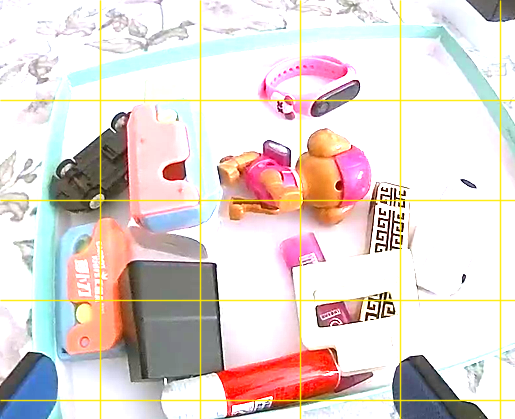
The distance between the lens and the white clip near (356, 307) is 18.8 centimetres.
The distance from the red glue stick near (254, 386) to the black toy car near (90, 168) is 14.8 centimetres.
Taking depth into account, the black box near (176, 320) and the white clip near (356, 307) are 8.6 centimetres apart.
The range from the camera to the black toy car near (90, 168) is 21.5 centimetres.
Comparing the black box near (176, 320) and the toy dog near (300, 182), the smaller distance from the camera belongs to the black box.
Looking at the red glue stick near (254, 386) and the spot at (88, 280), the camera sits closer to the red glue stick near (254, 386).
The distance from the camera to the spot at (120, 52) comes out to 30.3 centimetres.
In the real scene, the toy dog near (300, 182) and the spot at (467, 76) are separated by 17.4 centimetres, point to point.
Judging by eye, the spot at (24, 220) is 23.0 centimetres from the camera.
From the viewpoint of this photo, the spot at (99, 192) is 20.7 centimetres away.
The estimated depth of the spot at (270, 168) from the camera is 19.7 centimetres.
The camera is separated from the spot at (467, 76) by 26.2 centimetres.
